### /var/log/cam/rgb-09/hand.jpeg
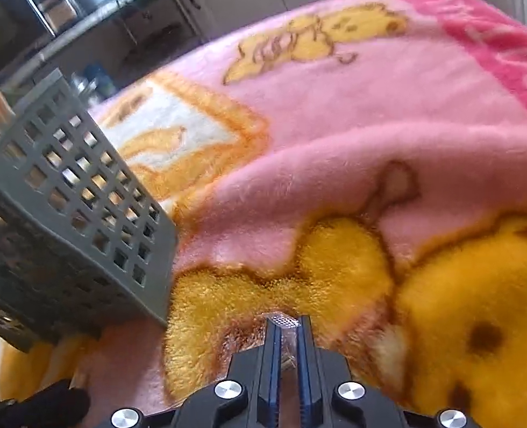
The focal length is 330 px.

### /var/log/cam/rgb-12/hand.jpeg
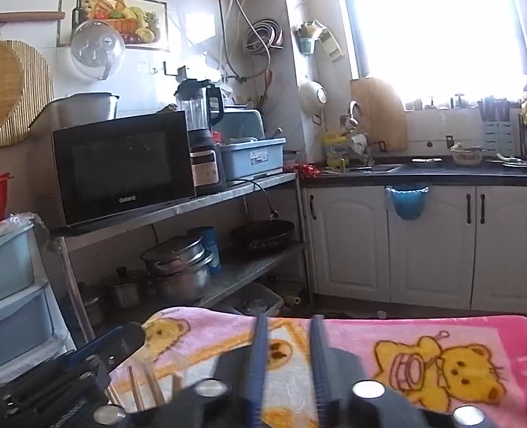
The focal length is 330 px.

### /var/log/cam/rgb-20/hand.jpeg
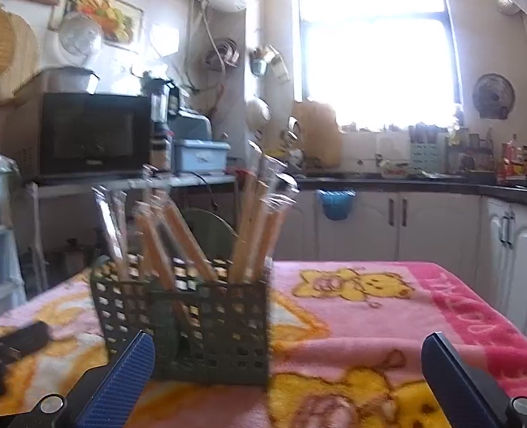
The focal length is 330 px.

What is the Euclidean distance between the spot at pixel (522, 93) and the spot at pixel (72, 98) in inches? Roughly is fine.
About 93 inches
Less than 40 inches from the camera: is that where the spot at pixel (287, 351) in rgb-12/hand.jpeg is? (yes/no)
Yes
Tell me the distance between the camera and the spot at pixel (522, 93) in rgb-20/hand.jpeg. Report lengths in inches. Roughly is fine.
About 60 inches
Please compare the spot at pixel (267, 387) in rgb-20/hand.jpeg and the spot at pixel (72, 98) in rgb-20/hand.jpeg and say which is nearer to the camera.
The spot at pixel (267, 387) in rgb-20/hand.jpeg
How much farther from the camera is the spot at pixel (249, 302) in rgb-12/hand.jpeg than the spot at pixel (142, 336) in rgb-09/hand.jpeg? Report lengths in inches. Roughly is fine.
48 inches
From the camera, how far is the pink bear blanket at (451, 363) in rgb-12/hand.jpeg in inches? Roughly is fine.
About 16 inches
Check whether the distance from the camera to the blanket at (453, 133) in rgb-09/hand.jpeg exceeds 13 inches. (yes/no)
No
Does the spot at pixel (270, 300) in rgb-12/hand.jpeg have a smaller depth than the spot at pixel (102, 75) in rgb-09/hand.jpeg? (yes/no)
No
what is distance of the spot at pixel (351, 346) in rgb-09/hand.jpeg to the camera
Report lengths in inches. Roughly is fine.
About 4 inches
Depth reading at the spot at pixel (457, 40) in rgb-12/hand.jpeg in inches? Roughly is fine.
About 61 inches
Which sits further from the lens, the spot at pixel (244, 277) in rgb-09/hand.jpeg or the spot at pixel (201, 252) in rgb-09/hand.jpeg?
The spot at pixel (201, 252) in rgb-09/hand.jpeg
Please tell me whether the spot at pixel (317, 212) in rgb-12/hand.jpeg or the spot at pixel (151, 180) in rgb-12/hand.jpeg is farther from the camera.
The spot at pixel (317, 212) in rgb-12/hand.jpeg
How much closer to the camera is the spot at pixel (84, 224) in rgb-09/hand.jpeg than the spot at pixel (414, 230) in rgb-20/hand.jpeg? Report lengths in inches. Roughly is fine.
52 inches
